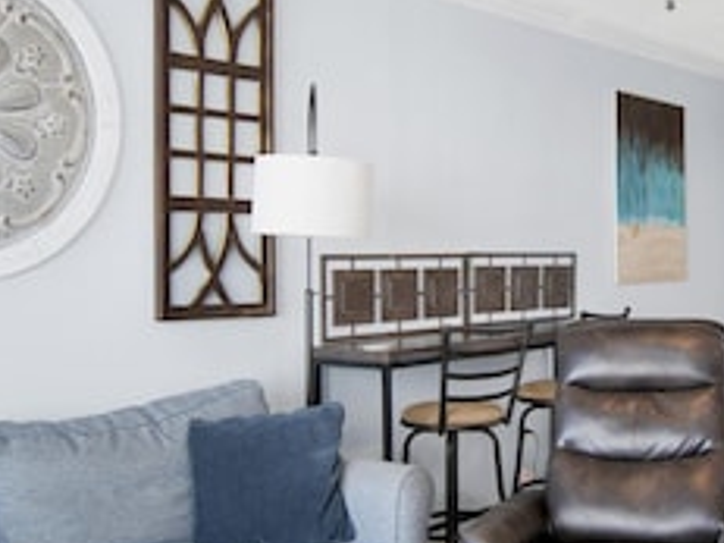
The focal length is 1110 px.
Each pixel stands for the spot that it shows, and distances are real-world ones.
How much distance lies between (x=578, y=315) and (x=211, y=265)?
2.25m

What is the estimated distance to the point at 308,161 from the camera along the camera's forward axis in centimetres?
369

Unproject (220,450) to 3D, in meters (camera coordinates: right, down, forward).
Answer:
(-0.39, 0.52, 3.37)

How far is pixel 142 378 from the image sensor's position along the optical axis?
3845 mm

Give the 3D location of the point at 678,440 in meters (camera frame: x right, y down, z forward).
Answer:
(0.95, 0.51, 3.23)

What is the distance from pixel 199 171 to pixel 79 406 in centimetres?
86

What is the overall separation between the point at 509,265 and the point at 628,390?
1.83 metres

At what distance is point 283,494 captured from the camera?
10.9 feet

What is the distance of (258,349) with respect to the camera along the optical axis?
13.7 feet

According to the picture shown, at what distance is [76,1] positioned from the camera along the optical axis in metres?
3.67

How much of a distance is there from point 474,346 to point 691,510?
1385 millimetres

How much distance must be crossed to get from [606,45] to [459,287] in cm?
176

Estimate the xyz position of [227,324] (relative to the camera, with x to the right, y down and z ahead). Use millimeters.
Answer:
(-450, 186, 4089)

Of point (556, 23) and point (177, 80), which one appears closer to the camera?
point (177, 80)

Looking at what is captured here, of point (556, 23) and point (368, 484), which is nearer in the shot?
point (368, 484)

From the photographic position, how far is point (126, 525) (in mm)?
3195

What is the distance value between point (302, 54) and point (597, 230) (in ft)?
6.97

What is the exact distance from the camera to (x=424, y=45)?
4.78 meters

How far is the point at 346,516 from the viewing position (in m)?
3.36

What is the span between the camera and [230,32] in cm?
406
